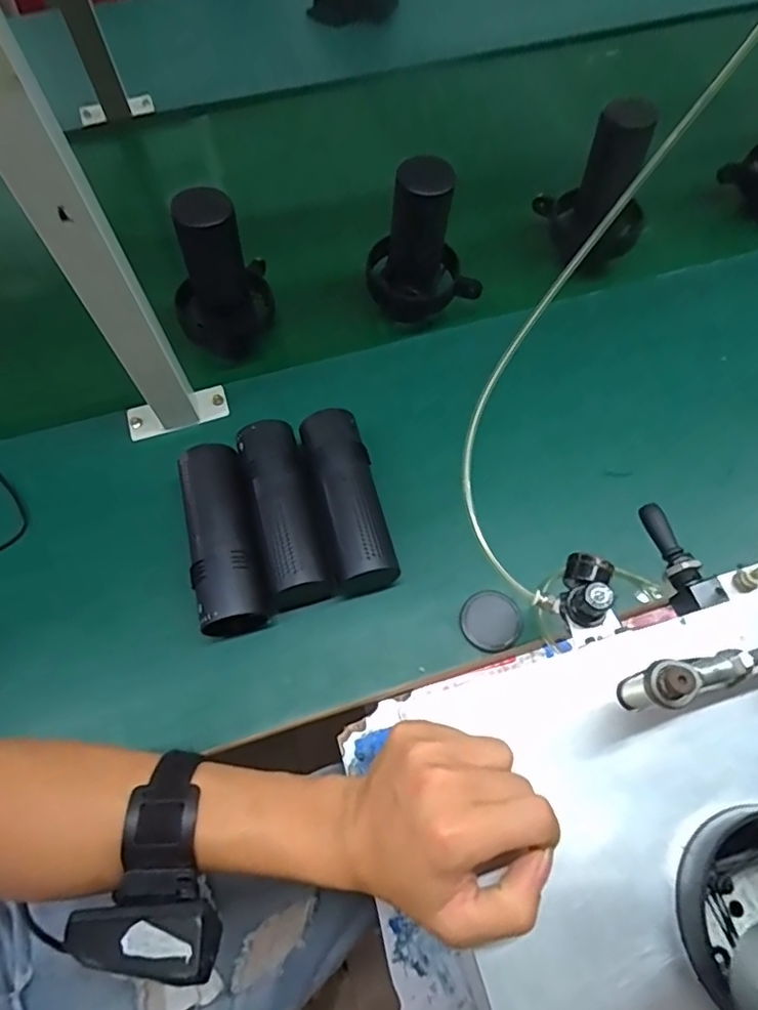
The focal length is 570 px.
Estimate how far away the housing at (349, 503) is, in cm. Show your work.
Endpoints: (320, 410), (372, 593)
Actual span: about 17.1 cm
Apparent span = sqrt((372 - 320)^2 + (593 - 410)^2) = 190 px
Distance from the camera = focal length * actual span / apparent span = 570 * 17.1 / 190 = 51.3 cm
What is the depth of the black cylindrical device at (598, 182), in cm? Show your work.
Endpoints: (658, 111), (554, 246)
Actual span: about 18.3 cm
Apparent span = sqrt((658 - 554)^2 + (246 - 111)^2) = 170 px
Distance from the camera = focal length * actual span / apparent span = 570 * 18.3 / 170 = 61.4 cm
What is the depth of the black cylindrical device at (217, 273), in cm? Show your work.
Endpoints: (219, 189), (227, 360)
Actual span: about 16.9 cm
Apparent span = sqrt((227 - 219)^2 + (360 - 189)^2) = 171 px
Distance from the camera = focal length * actual span / apparent span = 570 * 16.9 / 171 = 56.3 cm
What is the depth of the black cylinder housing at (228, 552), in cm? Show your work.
Endpoints: (201, 444), (239, 635)
Actual span: about 17.2 cm
Apparent span = sqrt((239 - 201)^2 + (635 - 444)^2) = 195 px
Distance from the camera = focal length * actual span / apparent span = 570 * 17.2 / 195 = 50.3 cm
